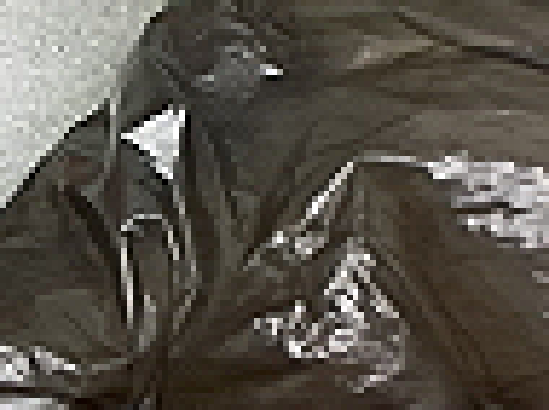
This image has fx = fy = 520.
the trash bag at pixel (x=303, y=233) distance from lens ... 0.13 m
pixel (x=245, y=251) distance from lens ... 0.13 m
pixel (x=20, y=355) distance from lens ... 0.11 m
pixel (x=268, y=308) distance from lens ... 0.12 m
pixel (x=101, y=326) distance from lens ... 0.12 m
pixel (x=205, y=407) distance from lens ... 0.12 m
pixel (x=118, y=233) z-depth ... 0.13 m
